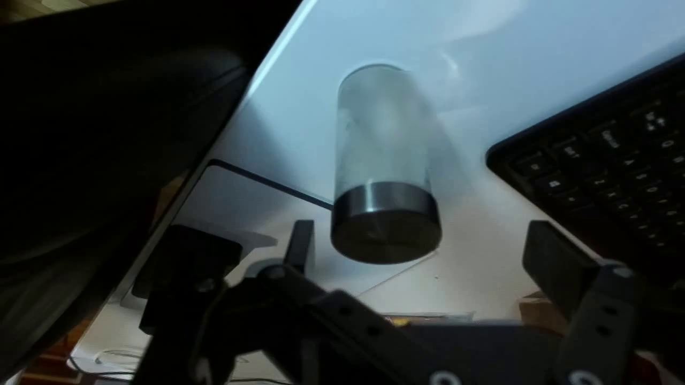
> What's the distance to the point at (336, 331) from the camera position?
~8.5 cm.
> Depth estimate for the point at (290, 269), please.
~11.7 cm.
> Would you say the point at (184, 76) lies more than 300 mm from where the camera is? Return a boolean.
False
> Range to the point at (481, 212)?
~28.9 cm.
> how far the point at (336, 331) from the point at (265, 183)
~18.7 cm.
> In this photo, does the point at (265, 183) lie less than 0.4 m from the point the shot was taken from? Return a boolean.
True
